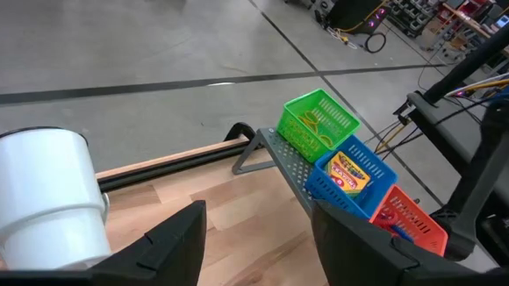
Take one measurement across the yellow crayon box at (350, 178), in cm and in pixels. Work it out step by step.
Real span ≈ 7.3 cm
Edge pixels: (330, 159), (362, 189)
Span in the image = √((362 - 330)² + (189 - 159)²) = 44 px
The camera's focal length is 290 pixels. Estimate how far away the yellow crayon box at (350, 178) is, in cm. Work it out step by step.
Depth = focal length × real span / span in the image = 290 × 7.3 / 44 = 48.1 cm
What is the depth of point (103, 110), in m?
1.688
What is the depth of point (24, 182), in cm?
27.5
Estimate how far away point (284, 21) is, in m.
3.744
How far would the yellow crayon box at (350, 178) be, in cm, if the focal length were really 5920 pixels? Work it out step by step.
Depth = focal length × real span / span in the image = 5920 × 7.3 / 44 = 982.2 cm
